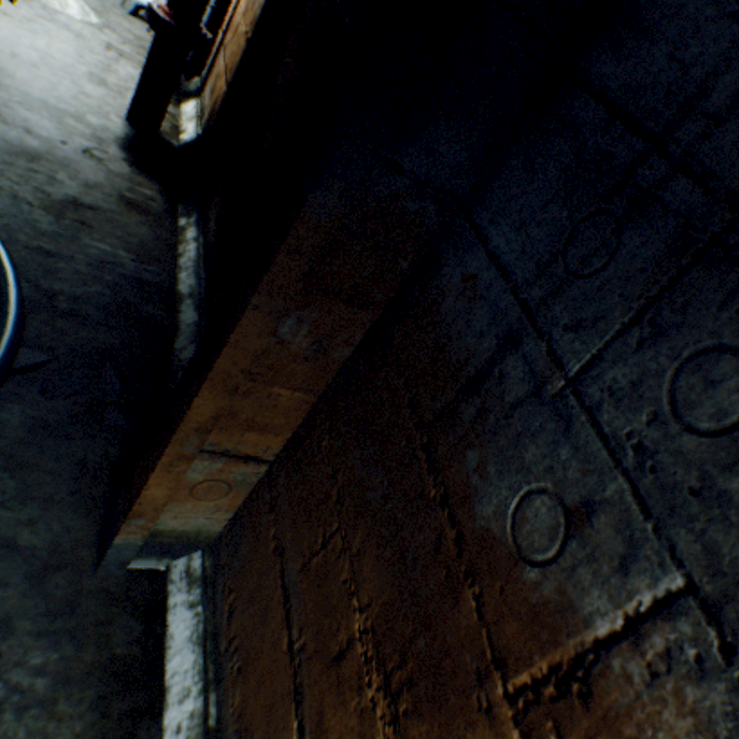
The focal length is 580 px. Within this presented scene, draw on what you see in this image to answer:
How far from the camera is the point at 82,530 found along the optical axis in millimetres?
2013

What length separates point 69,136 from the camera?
3627 mm

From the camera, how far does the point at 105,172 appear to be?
3.56 meters

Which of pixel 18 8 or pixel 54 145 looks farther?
pixel 18 8

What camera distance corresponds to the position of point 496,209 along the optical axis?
1.13 metres

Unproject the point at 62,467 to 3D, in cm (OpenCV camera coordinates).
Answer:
(-105, 34, 213)

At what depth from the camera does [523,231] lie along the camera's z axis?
3.44 feet

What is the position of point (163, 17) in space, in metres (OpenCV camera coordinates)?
(-1.22, -2.13, 3.64)

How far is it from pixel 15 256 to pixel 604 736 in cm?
290

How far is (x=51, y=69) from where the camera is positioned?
408cm

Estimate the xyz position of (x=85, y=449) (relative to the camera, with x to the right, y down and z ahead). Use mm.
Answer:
(-1020, 295, 2229)

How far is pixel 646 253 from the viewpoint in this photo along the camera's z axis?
808mm

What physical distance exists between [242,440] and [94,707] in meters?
0.84

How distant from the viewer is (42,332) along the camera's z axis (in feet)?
8.21

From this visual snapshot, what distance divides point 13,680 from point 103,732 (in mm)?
275

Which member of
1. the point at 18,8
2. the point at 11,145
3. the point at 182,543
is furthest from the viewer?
the point at 18,8

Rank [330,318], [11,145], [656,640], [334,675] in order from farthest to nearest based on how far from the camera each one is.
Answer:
[11,145]
[330,318]
[334,675]
[656,640]

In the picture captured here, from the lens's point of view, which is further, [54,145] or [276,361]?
[54,145]

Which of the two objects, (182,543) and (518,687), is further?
(182,543)

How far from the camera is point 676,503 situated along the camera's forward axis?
2.24ft

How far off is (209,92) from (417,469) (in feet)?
13.4

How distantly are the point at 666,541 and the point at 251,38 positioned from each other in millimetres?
3803

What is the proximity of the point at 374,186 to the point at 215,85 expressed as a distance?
3.62m
